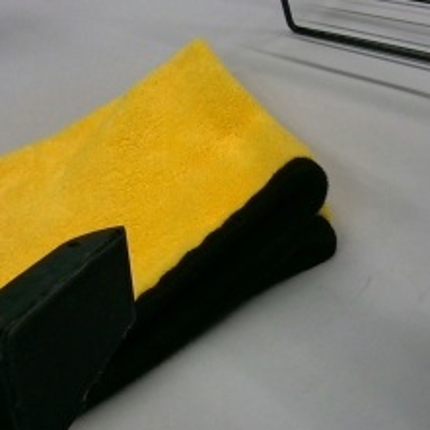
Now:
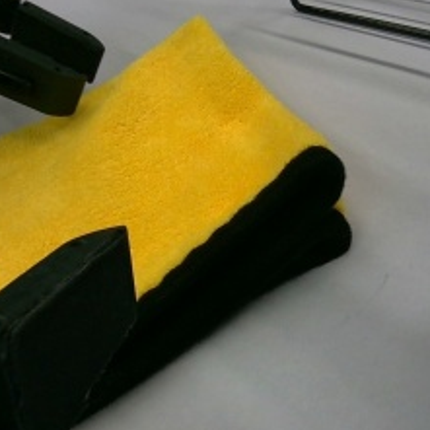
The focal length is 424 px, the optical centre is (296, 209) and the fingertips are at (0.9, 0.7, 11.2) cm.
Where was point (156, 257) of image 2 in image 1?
[154, 260]
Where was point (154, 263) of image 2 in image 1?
[152, 266]
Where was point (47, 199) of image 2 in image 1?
[56, 208]
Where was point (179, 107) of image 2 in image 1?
[180, 123]
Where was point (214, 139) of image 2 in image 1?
[211, 152]
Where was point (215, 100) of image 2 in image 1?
[212, 115]
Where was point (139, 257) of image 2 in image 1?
[138, 261]
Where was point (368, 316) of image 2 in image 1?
[351, 315]
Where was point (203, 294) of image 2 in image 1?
[197, 294]
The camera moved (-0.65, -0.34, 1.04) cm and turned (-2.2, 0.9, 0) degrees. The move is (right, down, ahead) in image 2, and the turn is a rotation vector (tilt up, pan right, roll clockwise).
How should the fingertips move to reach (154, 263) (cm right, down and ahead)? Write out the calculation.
Same point in image 1: (152, 266)
Lens distortion: small
Corrected for the turn = (152, 266) rotated by (2.2, -0.9, 0) degrees = (145, 250)
Parallax in y = 250 − 263 = -13 px
Pixels from centre = 250 − 209 = 41 px
Depth = (focal length × move down − pixels from centre × move ahead) ÷ parallax = (424 × (-0.34) − 41 × 1.04) ÷ (-13) = (-144.16 − 42.64) ÷ (-13) = -186.8 ÷ (-13) = 14.4 cm
Right of the camera = (x − centre x) × depth ÷ focal length = (154 − 296) × 14.4 ÷ 424 = -4.8 cm
Down from the camera = (y − centre y) × depth ÷ focal length = (263 − 209) × 14.4 ÷ 424 = 1.8 cm
From the fingertips = (right, down, depth) − fingertips = (-4.8, 1.8, 14.4) − (0.9, 0.7, 11.2) = (-5.7, 1.1, 3.2) cm
Between the fingers? no
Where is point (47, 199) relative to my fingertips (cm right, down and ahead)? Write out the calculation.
Same point in image 1: (56, 208)
Lens distortion: small
Corrected for the turn = (56, 208) rotated by (2.2, -0.9, 0) degrees = (47, 192)
Parallax in y = 192 − 199 = -7 px, too small to triangulate
Estimated depth ≈ 17.9 cm
Right of the camera = (x − centre x) × depth ÷ focal length = (47 − 296) × 17.9 ÷ 424 = -10.5 cm
Down from the camera = (y − centre y) × depth ÷ focal length = (199 − 209) × 17.9 ÷ 424 = -0.4 cm
From the fingertips = (right, down, depth) − fingertips = (-10.5, -0.4, 17.9) − (0.9, 0.7, 11.2) = (-11.4, -1.1, 6.7) cm
Between the fingers? no
